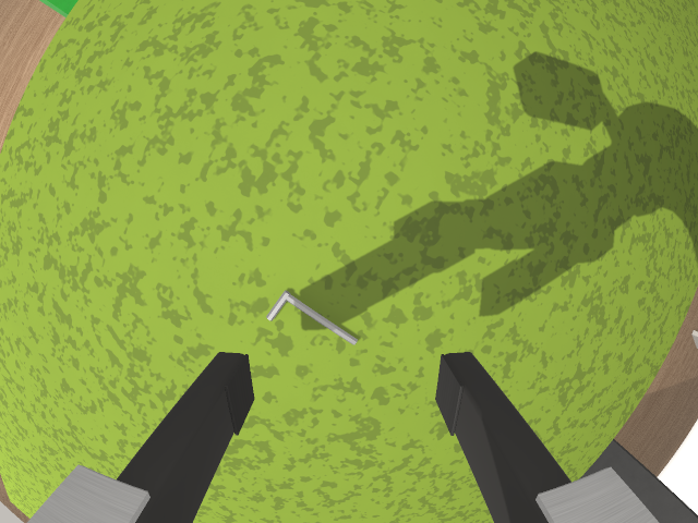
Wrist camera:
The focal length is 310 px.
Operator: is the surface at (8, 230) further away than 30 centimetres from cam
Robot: No
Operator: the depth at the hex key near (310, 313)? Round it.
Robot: It's roughly 16 centimetres from the lens.
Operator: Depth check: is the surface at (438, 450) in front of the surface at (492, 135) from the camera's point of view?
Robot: No
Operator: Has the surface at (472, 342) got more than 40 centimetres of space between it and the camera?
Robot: No
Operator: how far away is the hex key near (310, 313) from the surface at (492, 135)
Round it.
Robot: Just about 14 centimetres.
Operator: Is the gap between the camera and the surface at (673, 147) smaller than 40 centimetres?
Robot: Yes
